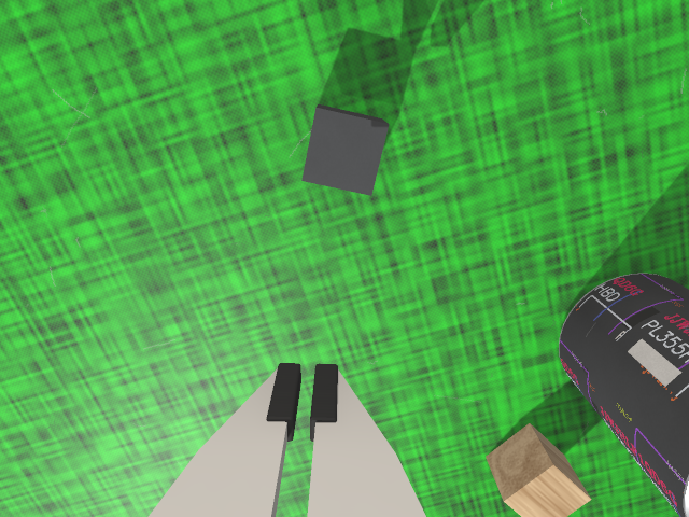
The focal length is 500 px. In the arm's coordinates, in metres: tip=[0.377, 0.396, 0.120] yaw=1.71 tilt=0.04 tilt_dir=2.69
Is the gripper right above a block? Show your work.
Block: pixel (345, 150)
Going straight down, the gripper lands at: (317, 263)
Offset right in the image: about 0.012 m
Offset up in the image: about 0.061 m
Image right, in the arm's axes = (cos(yaw), sin(yaw)) = (cos(1.71), sin(1.71)) = (-0.139, 0.990)
Image up, in the arm's axes = (-sin(yaw), cos(yaw)) = (-0.990, -0.139)
Move = offset right * image right + offset up * image up = 0.012 * (-0.139, 0.990) + 0.061 * (-0.990, -0.139) = (-0.062, 0.003) m
Goal = tip + move = (0.377, 0.396) + (-0.062, 0.003) = (0.315, 0.399) m
Length of the move = sqrt((-0.062)^2 + 0.003^2) = 0.062 m
Lined up (within 0.02 m)? 0.062 >= 0.02, so no
